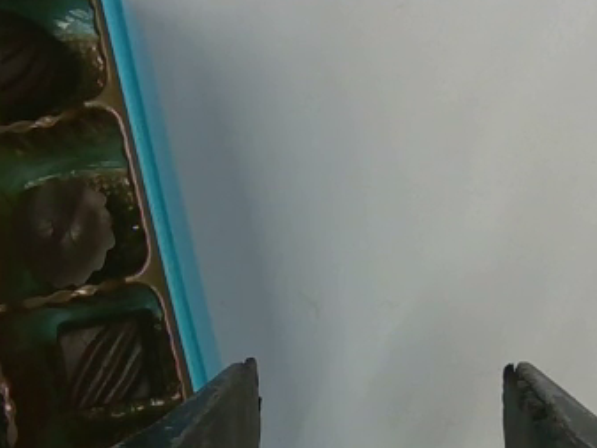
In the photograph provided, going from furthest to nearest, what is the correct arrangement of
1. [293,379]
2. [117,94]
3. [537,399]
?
[293,379] → [117,94] → [537,399]

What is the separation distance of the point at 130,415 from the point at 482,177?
0.131m

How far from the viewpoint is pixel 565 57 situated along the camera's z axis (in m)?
0.252

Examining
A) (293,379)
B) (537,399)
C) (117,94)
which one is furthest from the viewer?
(293,379)

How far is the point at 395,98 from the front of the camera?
0.248m

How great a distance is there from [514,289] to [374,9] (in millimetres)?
101

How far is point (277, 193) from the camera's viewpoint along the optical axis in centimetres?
24.3

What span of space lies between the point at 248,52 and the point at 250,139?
27 millimetres

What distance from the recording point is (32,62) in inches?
8.00

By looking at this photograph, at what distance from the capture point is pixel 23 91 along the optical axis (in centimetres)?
20.1

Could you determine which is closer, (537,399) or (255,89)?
(537,399)

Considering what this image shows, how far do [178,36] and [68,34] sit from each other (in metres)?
0.043

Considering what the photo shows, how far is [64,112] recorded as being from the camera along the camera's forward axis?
0.195 meters

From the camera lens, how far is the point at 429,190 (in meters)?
0.246

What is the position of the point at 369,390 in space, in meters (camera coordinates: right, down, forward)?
(0.023, 0.053, 0.239)

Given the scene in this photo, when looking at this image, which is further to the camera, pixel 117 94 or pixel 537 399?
pixel 117 94

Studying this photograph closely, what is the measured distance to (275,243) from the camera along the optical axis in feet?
0.792

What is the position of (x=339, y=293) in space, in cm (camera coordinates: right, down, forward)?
(1.3, 2.2, 24.1)

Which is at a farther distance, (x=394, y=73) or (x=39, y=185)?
(x=394, y=73)

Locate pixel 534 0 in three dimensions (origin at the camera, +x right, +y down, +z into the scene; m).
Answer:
(0.079, -0.074, 0.253)

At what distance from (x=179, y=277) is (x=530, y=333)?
12.4 centimetres

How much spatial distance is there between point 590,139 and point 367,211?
0.080 meters

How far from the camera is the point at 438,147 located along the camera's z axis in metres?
0.247
